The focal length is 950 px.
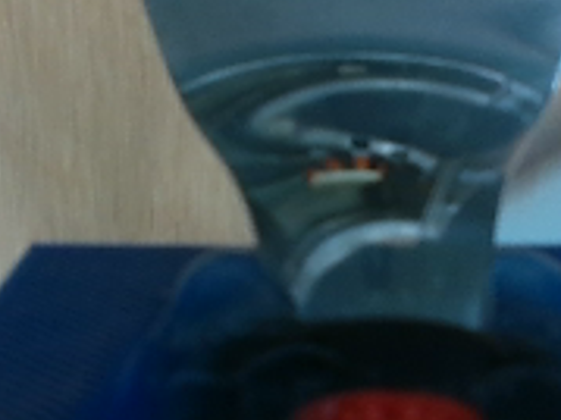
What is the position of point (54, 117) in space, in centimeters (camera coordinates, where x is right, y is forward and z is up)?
(-6.1, 25.8, 2.5)

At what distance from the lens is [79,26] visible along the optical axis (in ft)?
0.85

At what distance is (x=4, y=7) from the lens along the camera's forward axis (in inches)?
10.22

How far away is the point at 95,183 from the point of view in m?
0.26

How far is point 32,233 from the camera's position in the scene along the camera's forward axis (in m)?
0.26

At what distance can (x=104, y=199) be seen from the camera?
258mm

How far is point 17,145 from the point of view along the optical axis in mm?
257

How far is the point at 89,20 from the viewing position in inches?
10.26

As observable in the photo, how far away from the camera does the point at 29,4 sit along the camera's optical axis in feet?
0.85

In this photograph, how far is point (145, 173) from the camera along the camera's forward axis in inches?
10.19

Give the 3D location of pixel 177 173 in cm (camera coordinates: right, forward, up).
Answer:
(-2.8, 25.9, 1.0)
